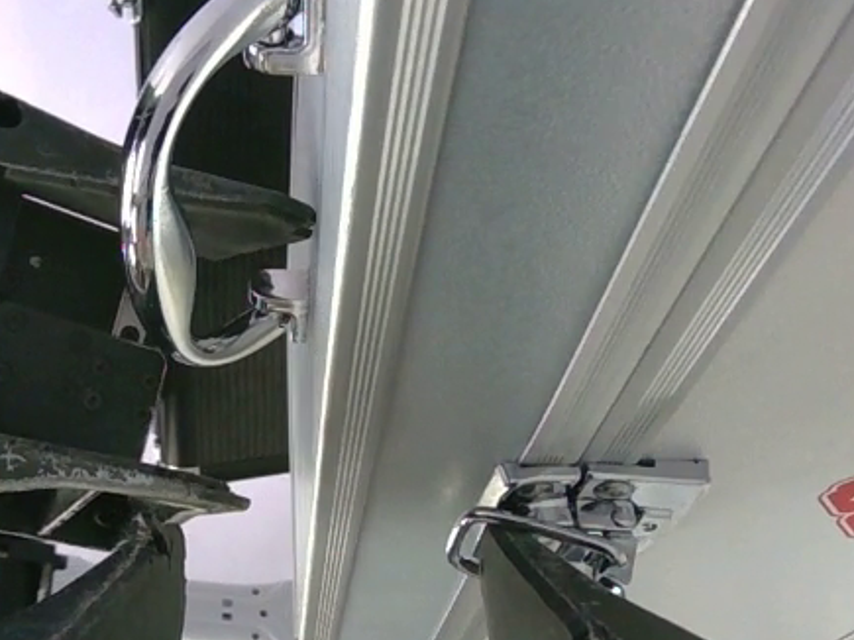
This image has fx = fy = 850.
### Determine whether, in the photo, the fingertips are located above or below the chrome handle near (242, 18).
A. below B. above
A

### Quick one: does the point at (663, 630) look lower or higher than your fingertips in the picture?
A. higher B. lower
B

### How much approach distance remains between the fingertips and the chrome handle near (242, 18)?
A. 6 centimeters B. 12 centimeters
A

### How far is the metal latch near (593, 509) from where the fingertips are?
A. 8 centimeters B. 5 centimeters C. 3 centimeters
B

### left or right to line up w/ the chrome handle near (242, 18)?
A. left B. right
A

